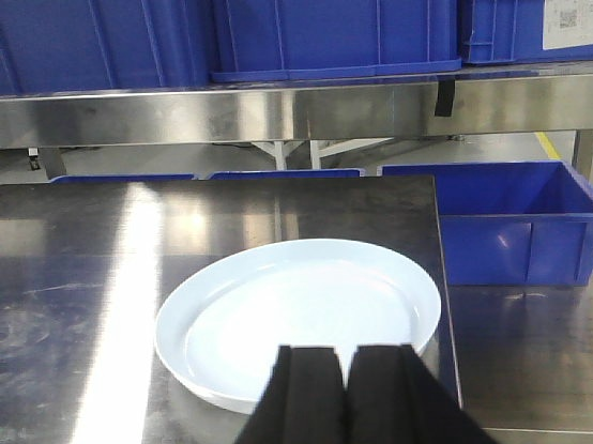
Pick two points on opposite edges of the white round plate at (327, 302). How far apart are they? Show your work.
Actual size ≈ 18.0 cm
Endpoints: (162, 361), (421, 269)
Size in the image = √((421 − 162)² + (361 − 269)²) = 275 px
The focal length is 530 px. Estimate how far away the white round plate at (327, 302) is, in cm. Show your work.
Distance = focal length × actual size ÷ size in the image = 530 × 18.0 ÷ 275 = 34.7 cm
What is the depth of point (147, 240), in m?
0.50
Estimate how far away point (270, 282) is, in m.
0.40
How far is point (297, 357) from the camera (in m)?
0.11
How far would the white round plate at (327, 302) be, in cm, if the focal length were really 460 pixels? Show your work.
Distance = focal length × actual size ÷ size in the image = 460 × 18.0 ÷ 275 = 30.1 cm
